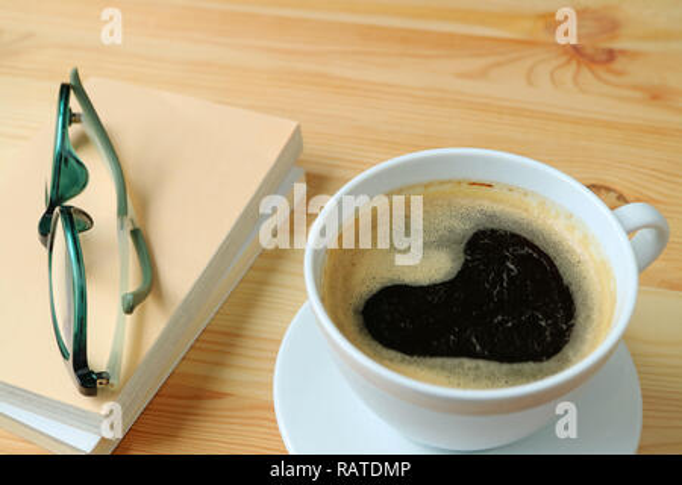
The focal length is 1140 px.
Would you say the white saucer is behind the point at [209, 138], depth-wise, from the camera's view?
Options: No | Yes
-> No
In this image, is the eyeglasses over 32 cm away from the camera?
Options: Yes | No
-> Yes
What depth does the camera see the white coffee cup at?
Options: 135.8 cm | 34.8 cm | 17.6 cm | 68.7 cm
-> 34.8 cm
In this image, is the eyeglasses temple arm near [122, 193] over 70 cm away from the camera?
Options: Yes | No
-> No
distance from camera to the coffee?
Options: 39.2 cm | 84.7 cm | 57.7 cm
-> 39.2 cm
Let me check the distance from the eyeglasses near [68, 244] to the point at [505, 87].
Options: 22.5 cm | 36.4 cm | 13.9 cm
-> 22.5 cm
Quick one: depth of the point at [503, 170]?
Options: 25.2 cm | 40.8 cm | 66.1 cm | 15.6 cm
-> 40.8 cm
